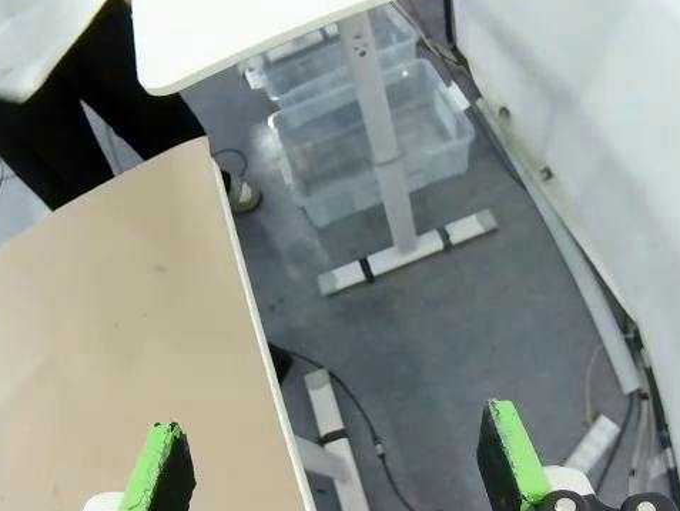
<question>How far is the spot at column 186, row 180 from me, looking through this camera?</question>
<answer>494 mm</answer>
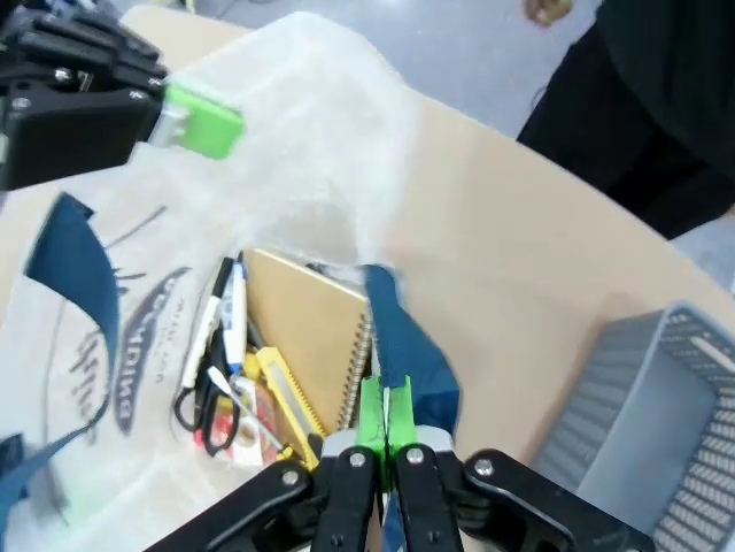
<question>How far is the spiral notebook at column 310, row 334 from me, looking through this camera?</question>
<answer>328 mm</answer>
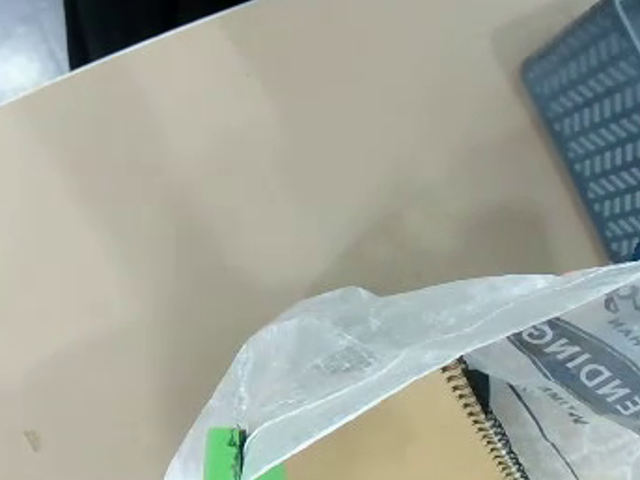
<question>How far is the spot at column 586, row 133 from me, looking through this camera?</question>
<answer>431 mm</answer>
